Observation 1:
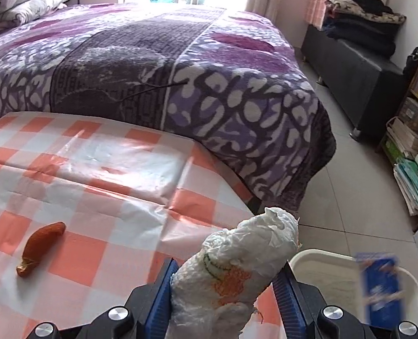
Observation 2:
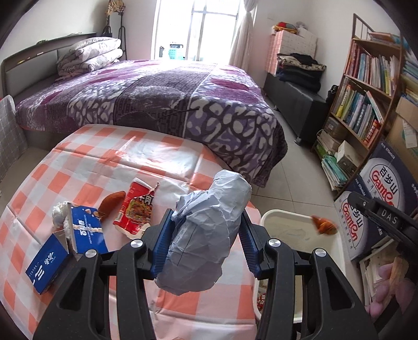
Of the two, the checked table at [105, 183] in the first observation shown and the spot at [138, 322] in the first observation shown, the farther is the checked table at [105, 183] in the first observation shown.
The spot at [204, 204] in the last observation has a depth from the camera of 95 millimeters.
